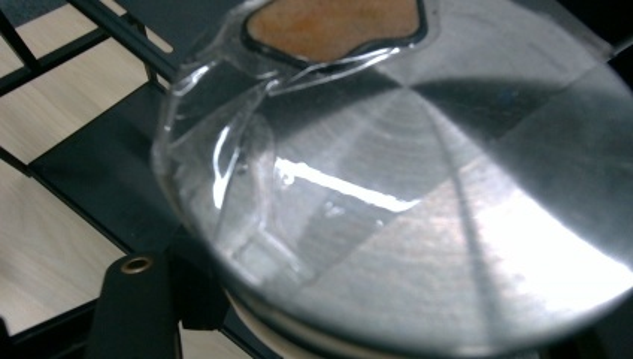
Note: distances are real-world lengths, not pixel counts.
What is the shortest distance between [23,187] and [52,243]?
3.46 inches

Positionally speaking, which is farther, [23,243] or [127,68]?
[127,68]

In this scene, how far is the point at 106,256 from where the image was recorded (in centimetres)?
40.4

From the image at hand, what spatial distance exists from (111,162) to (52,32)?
26.6 cm

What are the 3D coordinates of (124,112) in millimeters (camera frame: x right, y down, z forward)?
(-288, -100, 487)

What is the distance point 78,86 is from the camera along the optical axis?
1.640 feet

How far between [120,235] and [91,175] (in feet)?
0.315

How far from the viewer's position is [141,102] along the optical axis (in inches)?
19.69

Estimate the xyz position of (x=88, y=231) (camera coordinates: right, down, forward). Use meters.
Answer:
(-0.290, 0.066, 0.412)

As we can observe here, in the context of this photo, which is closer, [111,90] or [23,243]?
[23,243]

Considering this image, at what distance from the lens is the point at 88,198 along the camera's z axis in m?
0.423

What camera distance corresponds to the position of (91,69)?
518mm

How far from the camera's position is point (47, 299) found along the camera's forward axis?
36.4 cm

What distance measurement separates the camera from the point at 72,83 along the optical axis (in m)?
0.499

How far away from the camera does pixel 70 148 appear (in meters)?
0.445

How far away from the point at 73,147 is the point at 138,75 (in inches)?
6.28

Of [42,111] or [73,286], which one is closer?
[73,286]

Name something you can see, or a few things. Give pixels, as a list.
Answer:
- glass jar (314, 186)
